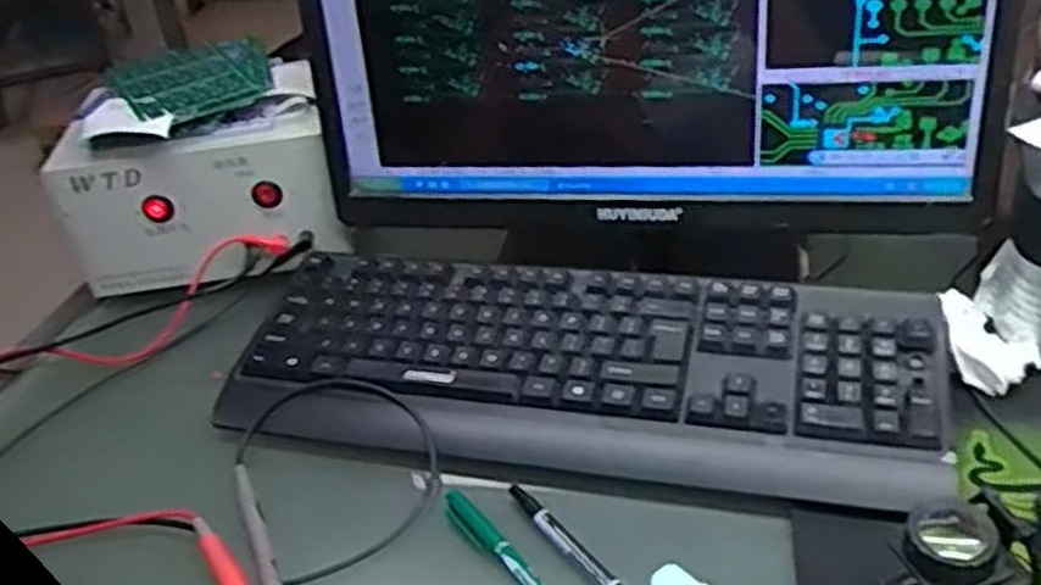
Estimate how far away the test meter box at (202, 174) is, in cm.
73.5
